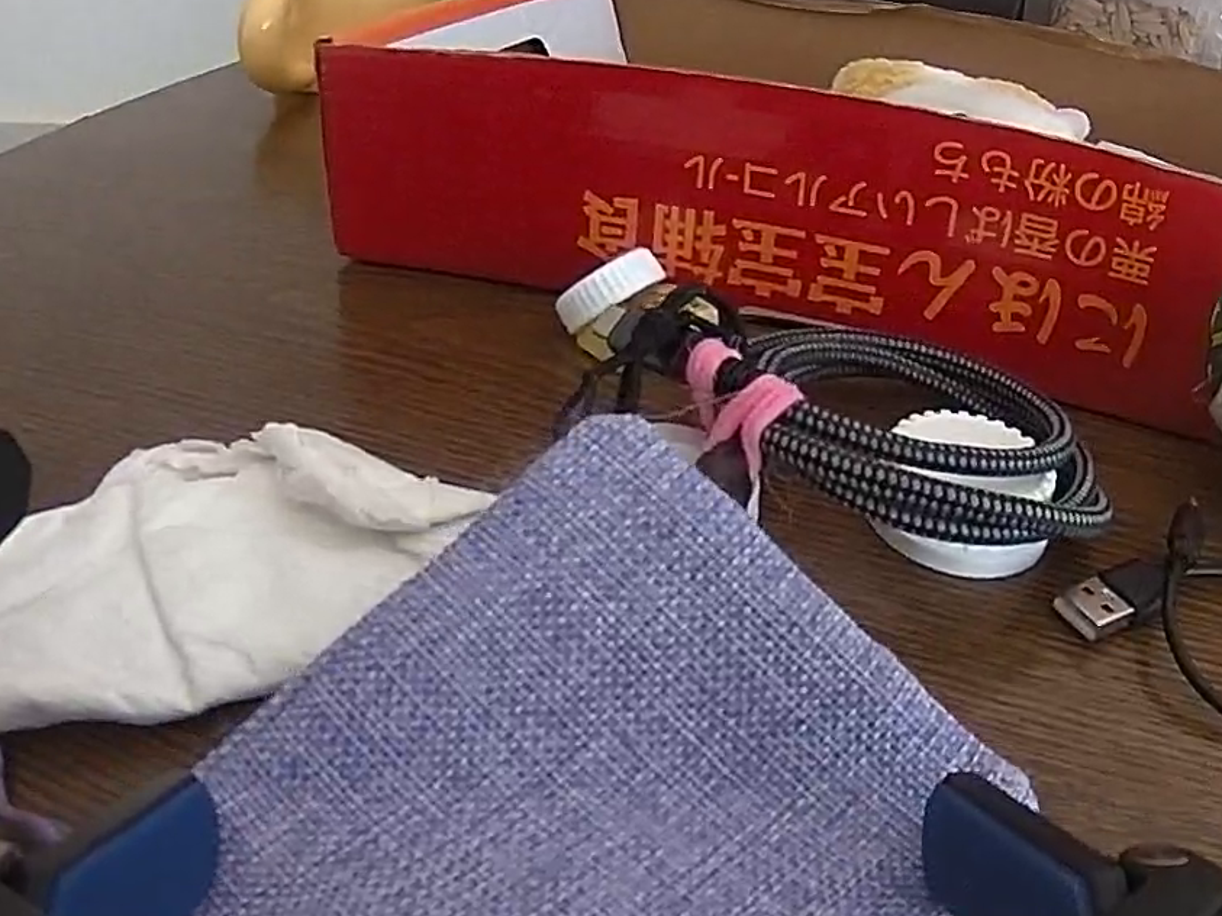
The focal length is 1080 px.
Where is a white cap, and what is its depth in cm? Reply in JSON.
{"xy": [586, 292], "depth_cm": 26.4}
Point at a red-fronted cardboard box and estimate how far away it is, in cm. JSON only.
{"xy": [529, 129], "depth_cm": 27.4}
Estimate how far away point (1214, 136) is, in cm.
37.6
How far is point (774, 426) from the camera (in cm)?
19.7
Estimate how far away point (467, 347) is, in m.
0.282
